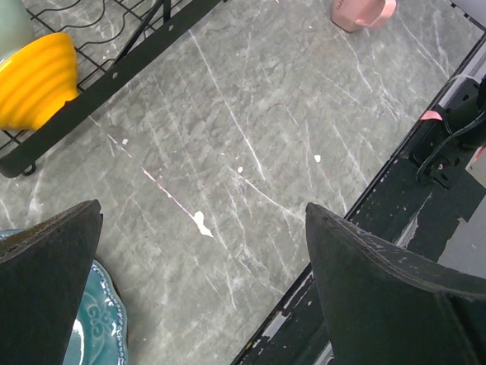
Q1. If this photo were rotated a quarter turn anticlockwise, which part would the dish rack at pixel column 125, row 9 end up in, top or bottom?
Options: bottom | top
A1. bottom

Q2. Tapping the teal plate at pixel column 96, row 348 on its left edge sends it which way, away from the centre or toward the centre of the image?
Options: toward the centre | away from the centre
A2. toward the centre

